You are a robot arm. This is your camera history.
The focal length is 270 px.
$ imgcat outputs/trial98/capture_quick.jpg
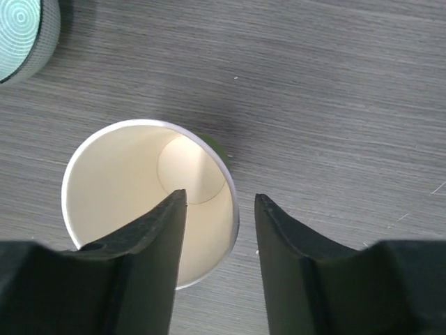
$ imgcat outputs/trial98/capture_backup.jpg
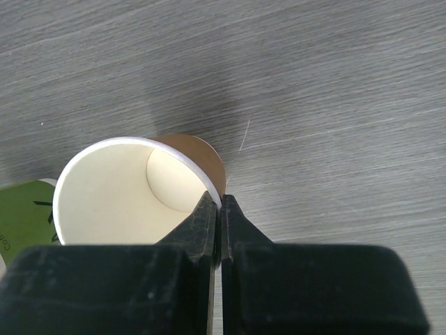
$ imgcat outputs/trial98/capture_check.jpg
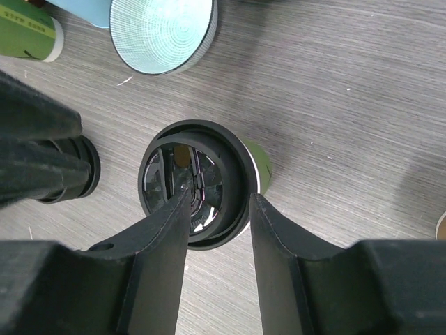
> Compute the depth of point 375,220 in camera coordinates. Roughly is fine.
As far as I can tell, point 375,220 is 25cm from the camera.
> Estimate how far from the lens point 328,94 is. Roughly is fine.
The camera is separated from point 328,94 by 25cm.
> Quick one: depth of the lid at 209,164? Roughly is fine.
The camera sees the lid at 209,164 at a depth of 17cm.
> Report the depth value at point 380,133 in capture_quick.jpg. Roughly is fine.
Relative to the camera, point 380,133 in capture_quick.jpg sits at a depth of 22cm.
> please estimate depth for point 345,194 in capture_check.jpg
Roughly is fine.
Along the camera's viewing axis, point 345,194 in capture_check.jpg is 26cm out.
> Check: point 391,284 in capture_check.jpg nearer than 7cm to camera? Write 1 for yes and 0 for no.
1
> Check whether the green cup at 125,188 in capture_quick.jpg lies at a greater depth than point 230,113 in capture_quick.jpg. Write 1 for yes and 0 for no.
0
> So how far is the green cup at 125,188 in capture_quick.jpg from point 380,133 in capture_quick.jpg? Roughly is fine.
Straight-line distance, the green cup at 125,188 in capture_quick.jpg to point 380,133 in capture_quick.jpg: 20cm.
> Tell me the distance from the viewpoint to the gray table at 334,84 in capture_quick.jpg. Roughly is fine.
The distance from the camera to the gray table at 334,84 in capture_quick.jpg is 22cm.
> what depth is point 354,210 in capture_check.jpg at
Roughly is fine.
Along the camera's viewing axis, point 354,210 in capture_check.jpg is 25cm out.
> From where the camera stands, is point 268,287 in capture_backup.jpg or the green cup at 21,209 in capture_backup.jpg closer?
Looking at point 268,287 in capture_backup.jpg and the green cup at 21,209 in capture_backup.jpg, the camera sits closer to point 268,287 in capture_backup.jpg.
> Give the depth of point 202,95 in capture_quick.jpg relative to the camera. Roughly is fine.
Point 202,95 in capture_quick.jpg has a depth from the camera of 23cm.
